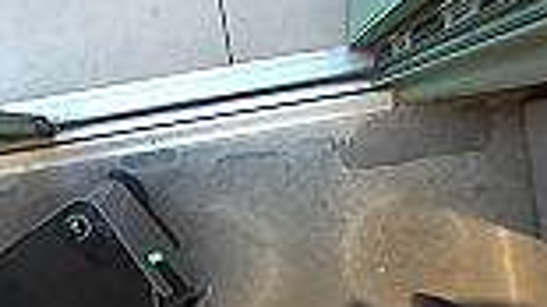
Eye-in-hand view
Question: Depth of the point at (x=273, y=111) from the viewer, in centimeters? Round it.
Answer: 94 cm

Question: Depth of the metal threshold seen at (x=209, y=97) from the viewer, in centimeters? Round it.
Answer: 92 cm

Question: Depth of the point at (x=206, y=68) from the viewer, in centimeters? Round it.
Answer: 93 cm

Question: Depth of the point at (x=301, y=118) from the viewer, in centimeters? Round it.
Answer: 97 cm

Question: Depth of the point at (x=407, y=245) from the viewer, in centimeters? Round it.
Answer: 102 cm

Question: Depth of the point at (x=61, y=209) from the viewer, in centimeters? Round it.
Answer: 64 cm

